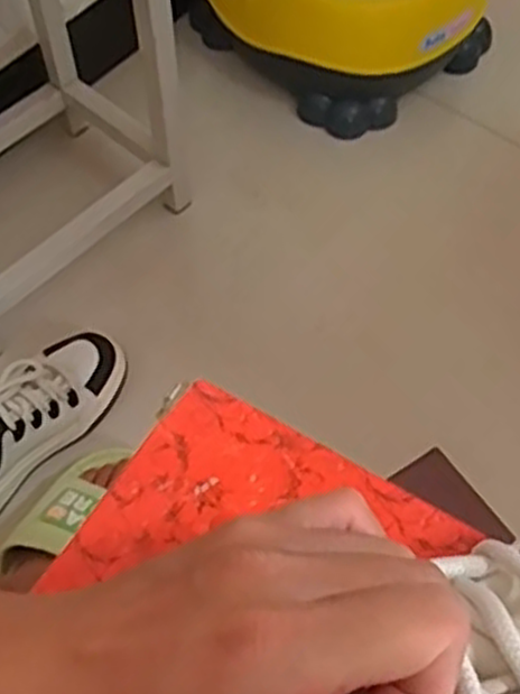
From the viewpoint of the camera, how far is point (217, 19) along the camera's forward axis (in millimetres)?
1077

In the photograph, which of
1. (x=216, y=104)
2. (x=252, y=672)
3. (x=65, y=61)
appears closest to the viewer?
(x=252, y=672)

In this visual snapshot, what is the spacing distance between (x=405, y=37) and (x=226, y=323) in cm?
40.4

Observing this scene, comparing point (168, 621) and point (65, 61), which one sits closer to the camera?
point (168, 621)

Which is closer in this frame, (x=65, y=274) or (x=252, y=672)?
(x=252, y=672)

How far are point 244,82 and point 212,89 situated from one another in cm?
4.4

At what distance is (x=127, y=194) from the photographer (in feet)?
2.947

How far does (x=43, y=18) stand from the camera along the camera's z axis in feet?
2.890

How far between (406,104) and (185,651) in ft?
3.337

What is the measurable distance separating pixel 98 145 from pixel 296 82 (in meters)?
0.266

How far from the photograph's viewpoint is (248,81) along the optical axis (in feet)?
3.643

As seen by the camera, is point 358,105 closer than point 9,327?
No

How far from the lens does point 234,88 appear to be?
1.115 m

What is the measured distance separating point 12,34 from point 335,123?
39.6cm

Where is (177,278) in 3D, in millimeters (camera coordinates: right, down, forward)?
(-101, -83, 1018)

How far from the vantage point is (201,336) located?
1062 millimetres

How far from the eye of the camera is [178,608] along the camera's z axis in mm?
201

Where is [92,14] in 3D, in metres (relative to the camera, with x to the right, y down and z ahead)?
(-0.203, -0.402, 1.006)

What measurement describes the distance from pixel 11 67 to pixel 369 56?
41.8cm

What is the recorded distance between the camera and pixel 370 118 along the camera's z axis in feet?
3.403

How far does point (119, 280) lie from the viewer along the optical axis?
3.153ft

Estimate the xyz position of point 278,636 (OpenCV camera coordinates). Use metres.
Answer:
(0.004, 0.064, 0.185)

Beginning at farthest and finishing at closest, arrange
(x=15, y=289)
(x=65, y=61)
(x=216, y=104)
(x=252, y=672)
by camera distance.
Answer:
(x=216, y=104) > (x=65, y=61) > (x=15, y=289) > (x=252, y=672)
